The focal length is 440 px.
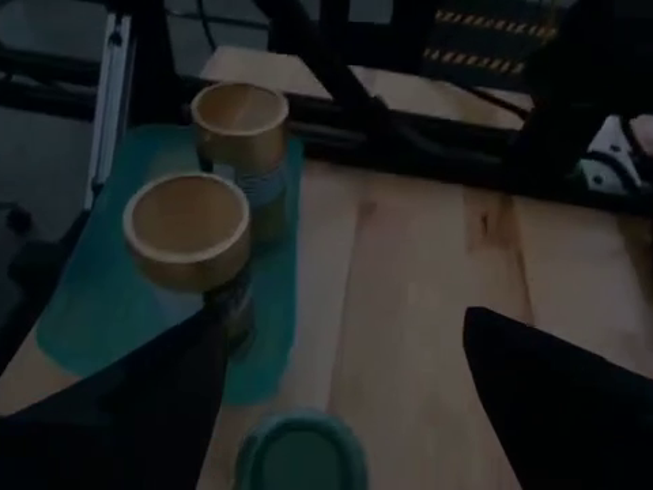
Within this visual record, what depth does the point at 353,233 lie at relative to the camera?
1.189 ft

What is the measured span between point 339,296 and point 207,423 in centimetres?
23.5

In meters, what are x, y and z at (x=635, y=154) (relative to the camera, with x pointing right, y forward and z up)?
(0.293, 0.427, 0.086)

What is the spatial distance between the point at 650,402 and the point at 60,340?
0.242 metres

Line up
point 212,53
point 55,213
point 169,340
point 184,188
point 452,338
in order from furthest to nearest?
point 55,213 > point 212,53 > point 452,338 > point 184,188 > point 169,340

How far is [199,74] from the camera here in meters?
0.489

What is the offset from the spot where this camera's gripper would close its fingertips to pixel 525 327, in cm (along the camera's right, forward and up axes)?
(3.4, -1.6, 0.2)

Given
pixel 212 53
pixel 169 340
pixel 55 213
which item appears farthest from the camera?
pixel 55 213

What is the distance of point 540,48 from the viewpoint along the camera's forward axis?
1.136 feet

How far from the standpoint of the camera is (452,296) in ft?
1.090

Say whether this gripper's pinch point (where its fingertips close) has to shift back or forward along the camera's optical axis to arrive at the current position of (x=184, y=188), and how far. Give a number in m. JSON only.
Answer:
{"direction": "forward", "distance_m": 0.107}

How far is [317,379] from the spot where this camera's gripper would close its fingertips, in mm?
183

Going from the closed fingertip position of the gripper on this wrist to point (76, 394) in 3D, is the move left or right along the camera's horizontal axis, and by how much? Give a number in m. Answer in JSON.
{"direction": "left", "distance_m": 0.043}

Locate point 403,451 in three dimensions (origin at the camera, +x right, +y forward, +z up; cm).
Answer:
(4.4, 25.7, -11.9)

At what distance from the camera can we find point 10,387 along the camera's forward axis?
25.5cm

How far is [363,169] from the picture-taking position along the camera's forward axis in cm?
41.7

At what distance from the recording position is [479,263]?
0.355 m

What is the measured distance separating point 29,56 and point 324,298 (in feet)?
1.307

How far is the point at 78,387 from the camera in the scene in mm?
64

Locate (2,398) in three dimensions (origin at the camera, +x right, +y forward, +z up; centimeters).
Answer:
(-19.0, 25.1, -9.0)

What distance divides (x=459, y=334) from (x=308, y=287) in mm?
111

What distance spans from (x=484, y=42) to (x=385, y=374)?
2594 mm

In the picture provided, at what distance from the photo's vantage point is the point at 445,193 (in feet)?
1.328

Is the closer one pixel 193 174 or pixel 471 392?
pixel 193 174

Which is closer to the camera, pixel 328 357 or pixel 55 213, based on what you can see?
pixel 328 357

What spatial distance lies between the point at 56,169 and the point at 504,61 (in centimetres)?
212.5

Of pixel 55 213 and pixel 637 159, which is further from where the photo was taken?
pixel 55 213
